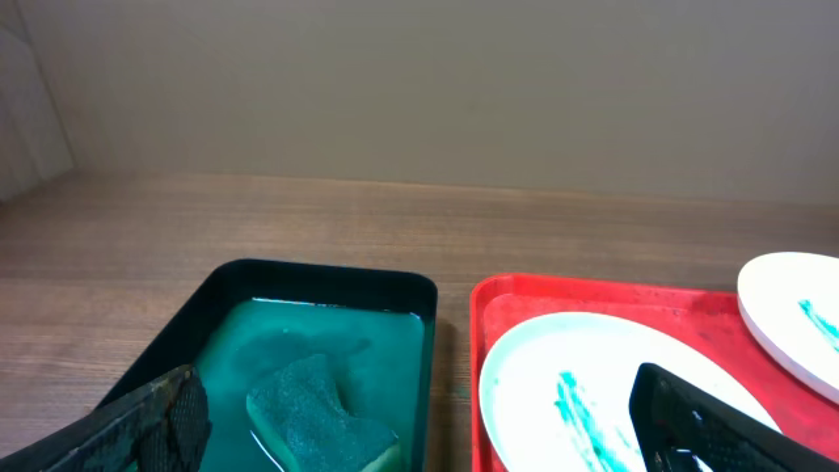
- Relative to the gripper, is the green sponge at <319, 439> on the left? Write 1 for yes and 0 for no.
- 1
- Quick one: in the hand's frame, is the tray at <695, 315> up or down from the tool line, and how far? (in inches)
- Go 6 inches down.
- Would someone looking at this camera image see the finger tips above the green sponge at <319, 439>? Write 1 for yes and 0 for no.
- 1.
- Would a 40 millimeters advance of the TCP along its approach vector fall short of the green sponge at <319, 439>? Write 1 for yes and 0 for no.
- 1
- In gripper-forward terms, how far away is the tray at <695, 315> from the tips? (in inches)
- The tray at <695, 315> is 10 inches ahead.
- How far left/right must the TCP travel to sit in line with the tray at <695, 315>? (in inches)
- About 10 inches to the right.
